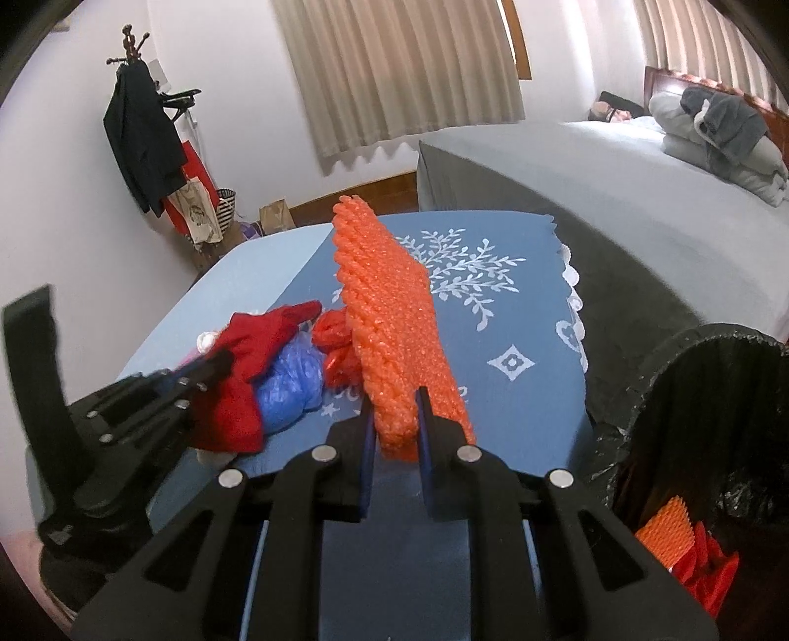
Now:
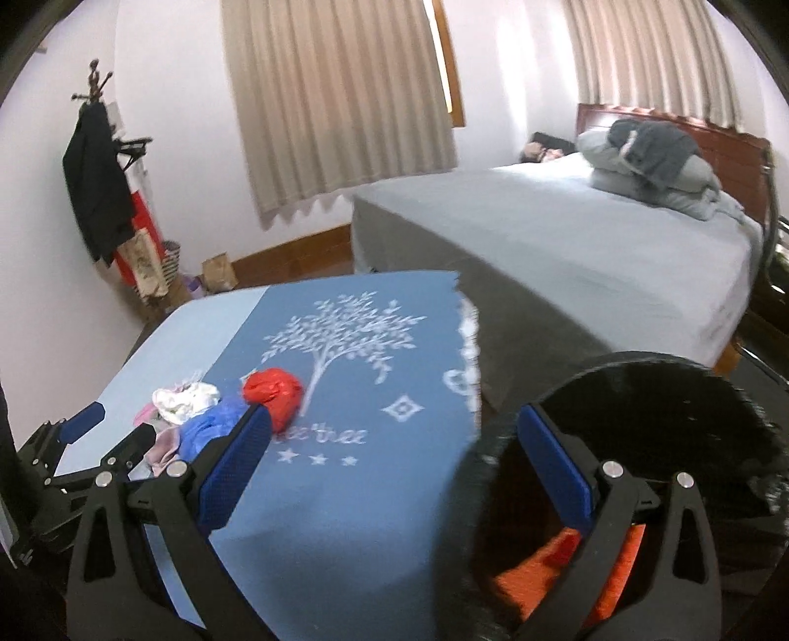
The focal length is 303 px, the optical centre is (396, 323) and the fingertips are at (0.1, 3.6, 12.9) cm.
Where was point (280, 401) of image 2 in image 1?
[364, 345]
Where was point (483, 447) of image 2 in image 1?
[618, 419]
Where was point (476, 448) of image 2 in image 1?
[601, 418]
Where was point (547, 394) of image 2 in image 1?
[674, 358]
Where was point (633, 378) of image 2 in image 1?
[741, 355]
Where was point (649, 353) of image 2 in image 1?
[753, 331]
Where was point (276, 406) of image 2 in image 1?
[361, 352]
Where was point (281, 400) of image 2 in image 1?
[365, 344]
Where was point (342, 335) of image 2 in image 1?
[430, 273]
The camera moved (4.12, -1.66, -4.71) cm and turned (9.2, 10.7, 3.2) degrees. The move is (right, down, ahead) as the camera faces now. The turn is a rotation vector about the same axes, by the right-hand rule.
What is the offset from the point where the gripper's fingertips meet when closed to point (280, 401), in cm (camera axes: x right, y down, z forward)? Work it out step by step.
Match in image 1: (364, 345)
Lens distortion: too large to triangulate
Depth: about 24.0 cm
Right of the camera: about -9.9 cm
Down from the camera: about 6.7 cm
From the fingertips = (right, down, depth) - fingertips = (-9.9, 6.7, 24.0) - (0.1, 3.6, 12.9) = (-10.0, 3.1, 11.1) cm
Between the fingers? no
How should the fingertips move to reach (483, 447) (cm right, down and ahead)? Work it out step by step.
Match in image 1: (618, 419)
Lens distortion: too large to triangulate
Depth: about 19.0 cm
Right of the camera: about 6.0 cm
Down from the camera: about 8.6 cm
From the fingertips = (right, down, depth) - fingertips = (6.0, 8.6, 19.0) - (0.1, 3.6, 12.9) = (5.9, 5.0, 6.1) cm
Between the fingers? no
